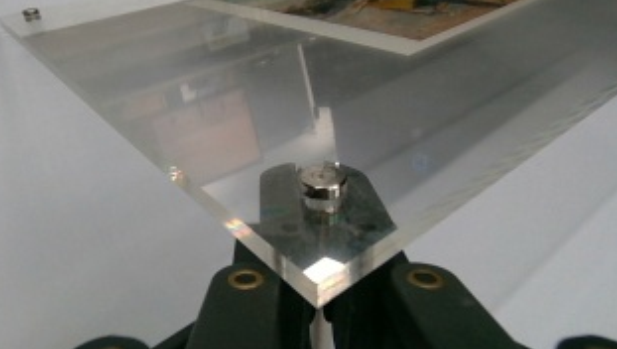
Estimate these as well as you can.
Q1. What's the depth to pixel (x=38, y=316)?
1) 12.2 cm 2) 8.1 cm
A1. 1

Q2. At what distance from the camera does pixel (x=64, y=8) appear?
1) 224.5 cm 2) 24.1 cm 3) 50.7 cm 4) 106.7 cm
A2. 2

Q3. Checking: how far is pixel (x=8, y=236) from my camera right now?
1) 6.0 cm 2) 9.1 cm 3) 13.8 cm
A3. 3

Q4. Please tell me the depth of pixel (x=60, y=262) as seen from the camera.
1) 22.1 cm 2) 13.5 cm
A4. 2

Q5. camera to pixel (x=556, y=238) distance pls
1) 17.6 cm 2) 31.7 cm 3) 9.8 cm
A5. 1

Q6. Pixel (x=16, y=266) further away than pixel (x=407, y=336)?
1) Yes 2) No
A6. 1

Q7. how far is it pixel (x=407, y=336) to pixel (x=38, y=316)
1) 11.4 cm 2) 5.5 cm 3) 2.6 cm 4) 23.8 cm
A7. 1

